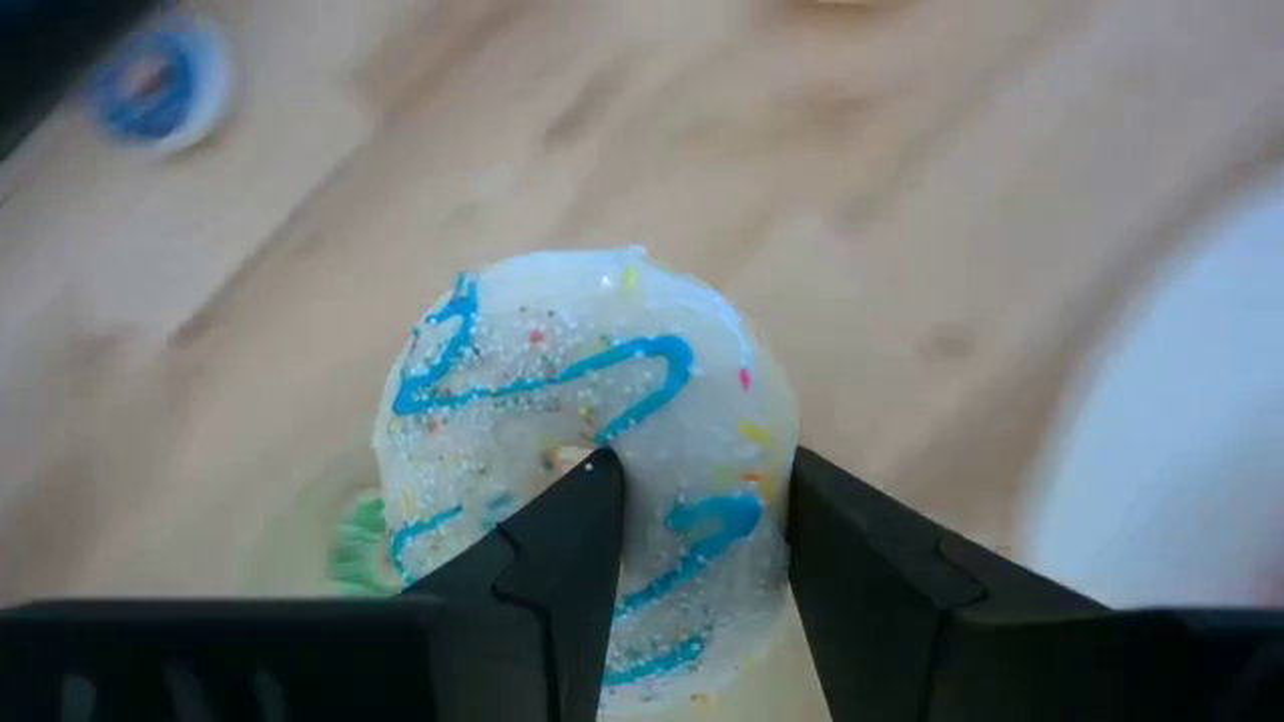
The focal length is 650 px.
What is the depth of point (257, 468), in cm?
24.2
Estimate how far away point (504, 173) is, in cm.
23.5
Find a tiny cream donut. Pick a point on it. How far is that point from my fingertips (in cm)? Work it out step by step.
Where the fingertips would meet: at (707, 481), depth ≈ 11.0 cm
Tiny cream donut: at (582, 349), depth ≈ 9.6 cm
Ahead = object depth − fingertip depth = 9.6 − 11.0 = -1.4 cm
Right of the fingertips ≈ -1.9 cm
Down from the fingertips ≈ -2.2 cm
Distance = √(ahead² + right² + down²) = √((-1.4)² + (-1.9)² + (-2.2)²) = 3.2 cm
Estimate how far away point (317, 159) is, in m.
0.24
